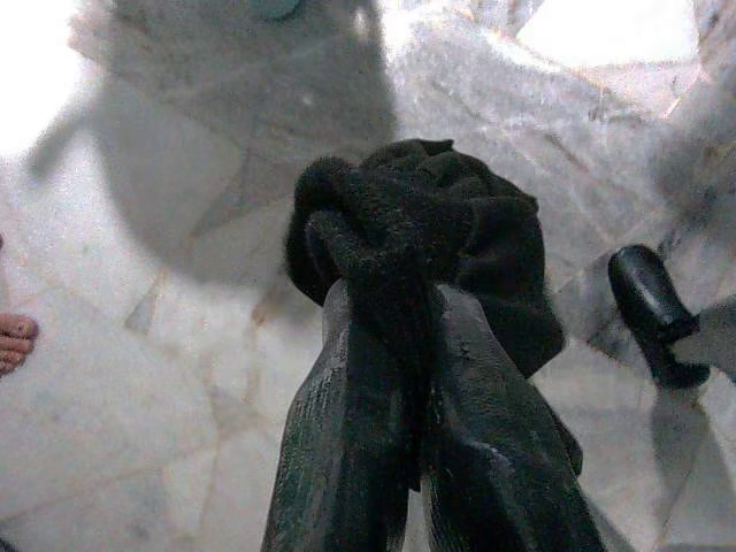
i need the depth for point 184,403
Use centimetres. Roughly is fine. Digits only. 68
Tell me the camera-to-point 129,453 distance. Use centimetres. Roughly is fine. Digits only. 69
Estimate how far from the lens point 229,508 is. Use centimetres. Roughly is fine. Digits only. 68
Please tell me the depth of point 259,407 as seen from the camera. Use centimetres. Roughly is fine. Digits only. 67
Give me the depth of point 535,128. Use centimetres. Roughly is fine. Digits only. 61
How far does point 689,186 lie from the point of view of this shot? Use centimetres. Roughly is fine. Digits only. 59
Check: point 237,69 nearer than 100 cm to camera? yes
